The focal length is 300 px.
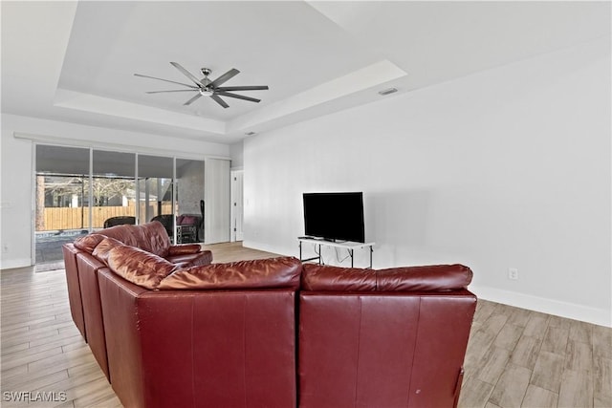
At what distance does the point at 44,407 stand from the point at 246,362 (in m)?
1.40

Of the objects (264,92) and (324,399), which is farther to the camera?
(264,92)

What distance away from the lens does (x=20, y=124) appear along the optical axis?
5.19 m

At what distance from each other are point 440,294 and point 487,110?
9.97ft

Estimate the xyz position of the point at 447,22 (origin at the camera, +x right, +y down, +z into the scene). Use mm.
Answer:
(1170, -1508, 2488)

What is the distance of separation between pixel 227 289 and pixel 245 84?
3922 mm

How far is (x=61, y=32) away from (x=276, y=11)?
1.87 m

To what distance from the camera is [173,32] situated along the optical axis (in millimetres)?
3105

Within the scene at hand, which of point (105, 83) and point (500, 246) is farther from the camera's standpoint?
point (105, 83)

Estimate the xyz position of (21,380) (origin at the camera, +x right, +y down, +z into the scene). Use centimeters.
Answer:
(-190, 118, 200)

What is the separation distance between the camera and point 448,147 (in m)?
3.83

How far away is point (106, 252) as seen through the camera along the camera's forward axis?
2.00m

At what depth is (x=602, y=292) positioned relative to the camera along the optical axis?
284 centimetres

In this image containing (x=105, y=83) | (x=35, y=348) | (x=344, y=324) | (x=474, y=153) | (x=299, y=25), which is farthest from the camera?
(x=105, y=83)

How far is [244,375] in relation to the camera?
4.50 ft

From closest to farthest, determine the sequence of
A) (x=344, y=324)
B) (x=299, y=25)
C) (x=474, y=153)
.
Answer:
(x=344, y=324)
(x=299, y=25)
(x=474, y=153)

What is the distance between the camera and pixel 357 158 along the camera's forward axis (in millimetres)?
4875

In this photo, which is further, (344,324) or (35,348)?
(35,348)

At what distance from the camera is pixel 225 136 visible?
696 centimetres

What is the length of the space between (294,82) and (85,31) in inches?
99.9

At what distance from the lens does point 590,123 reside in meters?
2.89

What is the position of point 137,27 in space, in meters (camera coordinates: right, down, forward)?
(-1.70, -1.78, 3.02)

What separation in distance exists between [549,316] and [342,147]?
3463mm
